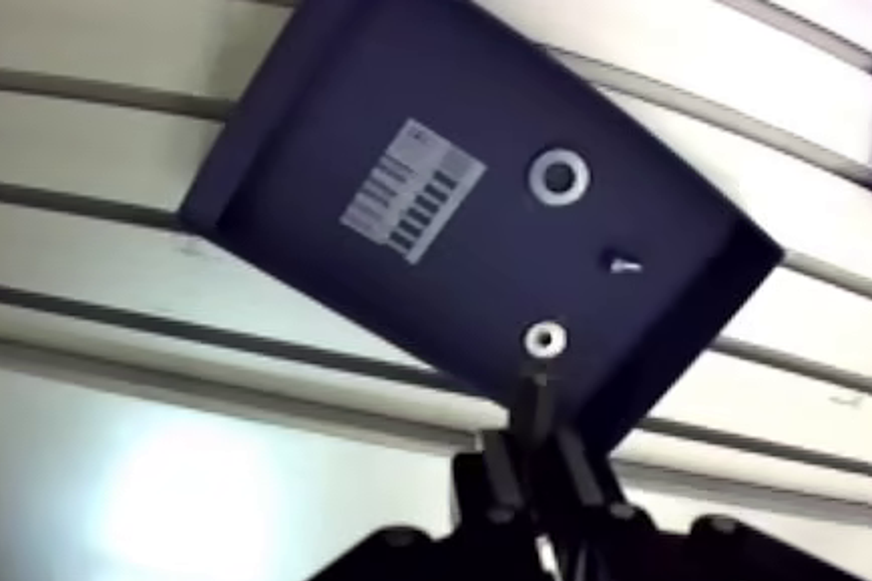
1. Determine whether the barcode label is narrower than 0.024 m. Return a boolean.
false
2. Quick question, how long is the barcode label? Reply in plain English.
0.051 m end to end.
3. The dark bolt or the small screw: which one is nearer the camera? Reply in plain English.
The dark bolt is in front.
